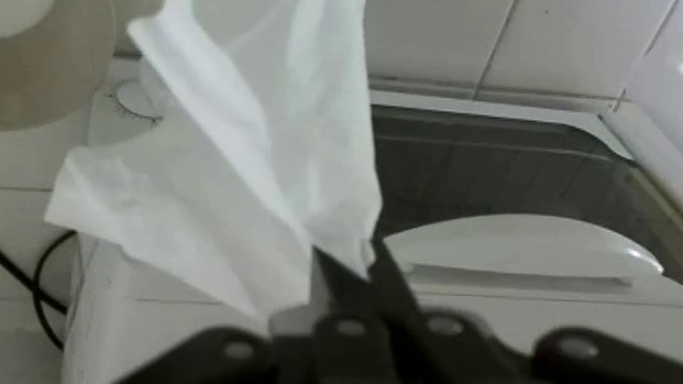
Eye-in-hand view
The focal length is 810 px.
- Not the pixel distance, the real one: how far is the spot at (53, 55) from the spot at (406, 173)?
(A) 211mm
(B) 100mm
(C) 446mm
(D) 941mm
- (A)
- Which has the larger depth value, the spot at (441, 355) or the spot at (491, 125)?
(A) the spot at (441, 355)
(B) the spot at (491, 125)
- (B)
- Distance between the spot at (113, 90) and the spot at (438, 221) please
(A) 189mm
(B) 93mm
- (A)
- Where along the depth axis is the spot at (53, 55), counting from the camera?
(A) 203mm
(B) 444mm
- (B)
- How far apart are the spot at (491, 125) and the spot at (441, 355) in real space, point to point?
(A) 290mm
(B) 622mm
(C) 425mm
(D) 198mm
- (C)
